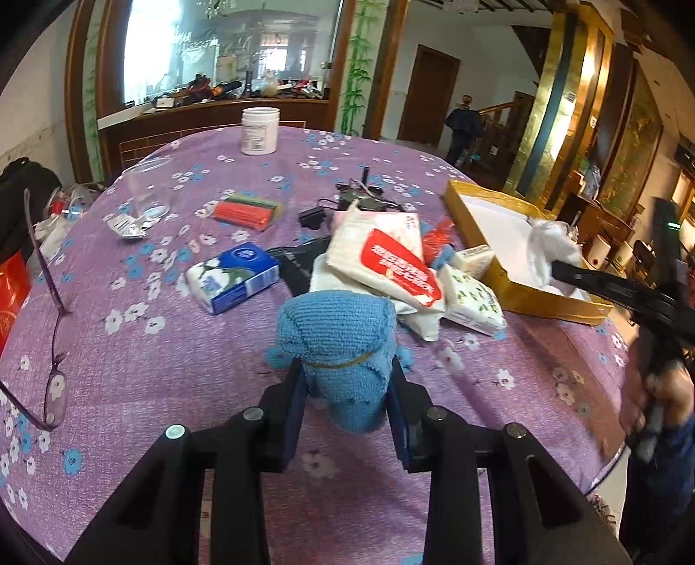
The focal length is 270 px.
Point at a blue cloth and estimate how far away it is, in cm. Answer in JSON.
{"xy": [331, 328], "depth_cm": 9.9}
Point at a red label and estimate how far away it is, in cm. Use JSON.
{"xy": [385, 256], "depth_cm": 20.0}
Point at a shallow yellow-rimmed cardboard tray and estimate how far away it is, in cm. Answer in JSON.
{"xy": [522, 299], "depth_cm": 25.5}
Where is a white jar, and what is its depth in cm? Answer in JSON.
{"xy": [259, 122], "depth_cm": 47.2}
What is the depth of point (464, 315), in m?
0.217
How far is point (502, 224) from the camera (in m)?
0.431
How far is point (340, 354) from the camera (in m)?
0.098
